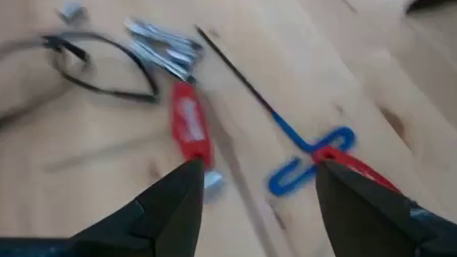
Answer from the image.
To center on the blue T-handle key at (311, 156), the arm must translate right.
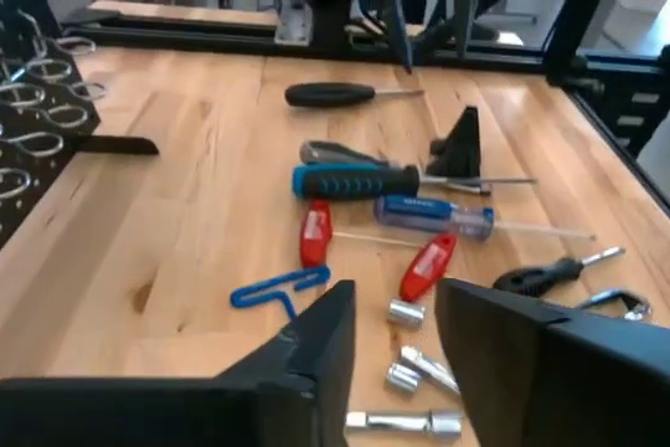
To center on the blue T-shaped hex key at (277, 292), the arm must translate left.
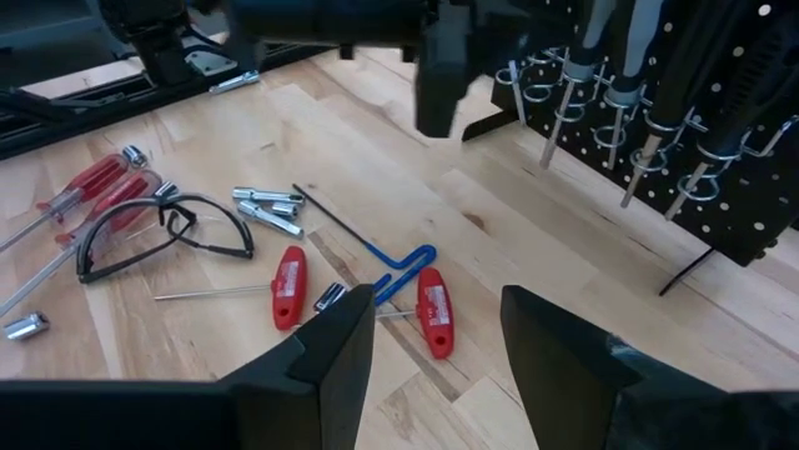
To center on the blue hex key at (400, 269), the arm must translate left.
